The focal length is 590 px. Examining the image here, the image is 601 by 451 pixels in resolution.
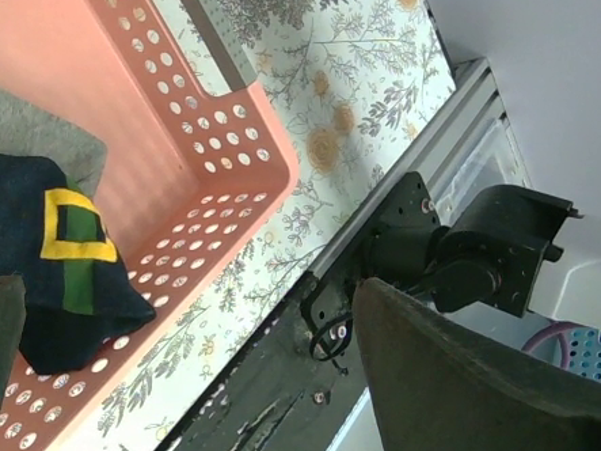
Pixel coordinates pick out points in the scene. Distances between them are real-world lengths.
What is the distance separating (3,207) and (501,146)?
60.7cm

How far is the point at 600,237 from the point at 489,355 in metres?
0.361

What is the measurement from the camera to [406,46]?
59.3 cm

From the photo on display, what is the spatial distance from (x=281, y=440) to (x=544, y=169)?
19.88 inches

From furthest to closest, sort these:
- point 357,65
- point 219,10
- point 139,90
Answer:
point 357,65
point 139,90
point 219,10

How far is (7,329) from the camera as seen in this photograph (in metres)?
0.128

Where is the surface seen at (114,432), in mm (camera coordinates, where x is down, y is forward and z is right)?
(126, 341, -113)

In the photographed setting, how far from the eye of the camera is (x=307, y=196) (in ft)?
1.568

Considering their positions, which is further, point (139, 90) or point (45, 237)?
point (139, 90)

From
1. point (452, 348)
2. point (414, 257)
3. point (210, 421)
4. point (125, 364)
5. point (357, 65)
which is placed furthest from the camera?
point (357, 65)

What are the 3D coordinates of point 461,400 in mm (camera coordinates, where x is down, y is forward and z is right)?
(27, 96, 24)

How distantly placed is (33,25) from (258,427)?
31.0 centimetres

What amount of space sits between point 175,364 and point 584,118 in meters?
0.551

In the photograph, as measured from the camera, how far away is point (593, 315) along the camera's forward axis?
1.349 ft

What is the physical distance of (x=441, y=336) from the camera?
0.352 feet

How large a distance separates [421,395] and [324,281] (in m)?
0.366

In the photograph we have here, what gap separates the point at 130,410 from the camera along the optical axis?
13.77 inches

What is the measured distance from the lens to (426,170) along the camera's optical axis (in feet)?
1.985

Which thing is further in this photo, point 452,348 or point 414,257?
point 414,257

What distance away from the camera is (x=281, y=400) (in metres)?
0.443

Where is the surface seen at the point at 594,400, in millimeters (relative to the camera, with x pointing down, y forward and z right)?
(22, 80, 36)

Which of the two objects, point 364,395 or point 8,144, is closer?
point 8,144

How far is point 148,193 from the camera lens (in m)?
0.361
